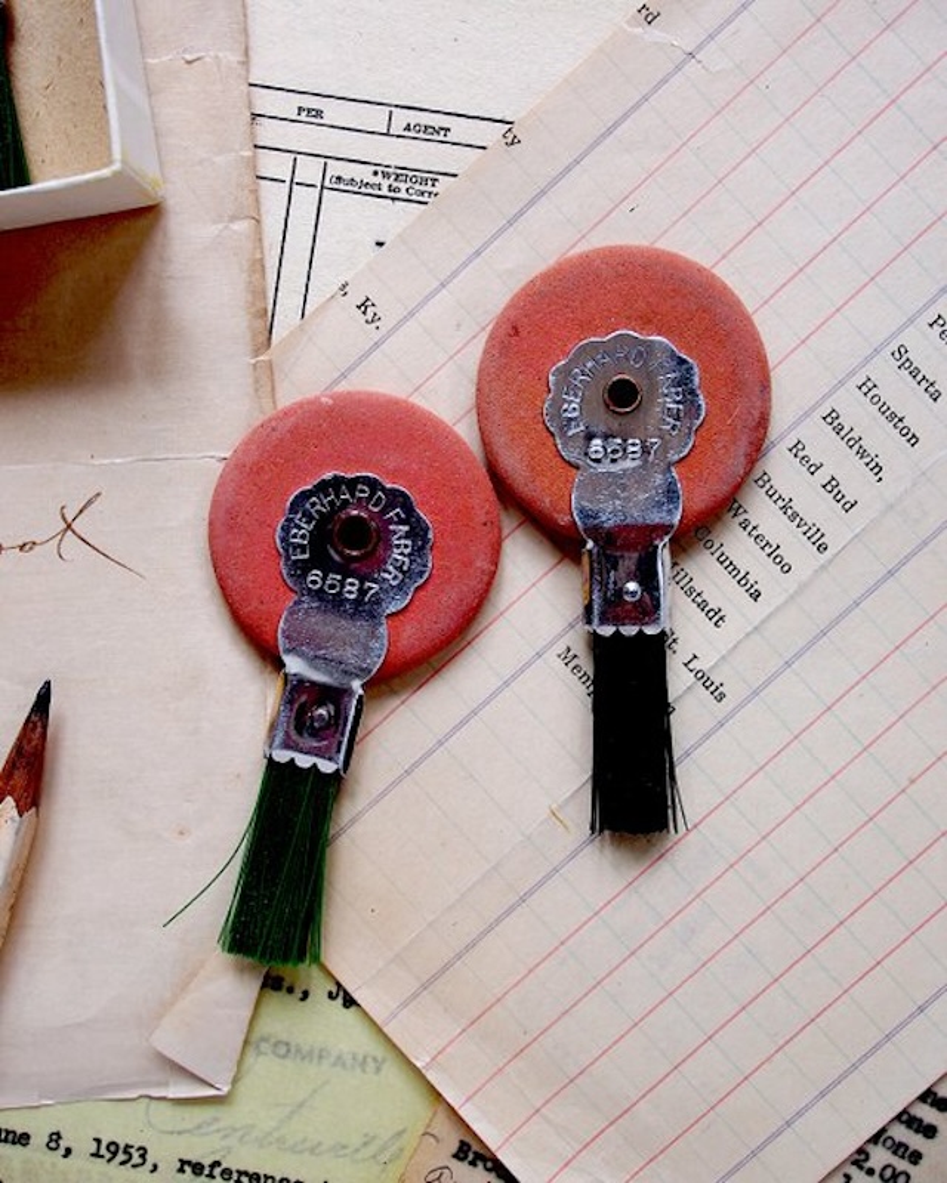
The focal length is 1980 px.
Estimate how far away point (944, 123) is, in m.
0.28
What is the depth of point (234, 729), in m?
0.29
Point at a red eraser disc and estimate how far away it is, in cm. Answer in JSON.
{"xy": [604, 312], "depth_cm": 27.8}
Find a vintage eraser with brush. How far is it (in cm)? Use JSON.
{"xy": [623, 468], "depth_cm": 27.7}
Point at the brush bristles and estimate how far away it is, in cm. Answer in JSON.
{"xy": [283, 868], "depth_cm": 28.2}
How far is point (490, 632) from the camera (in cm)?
28.5
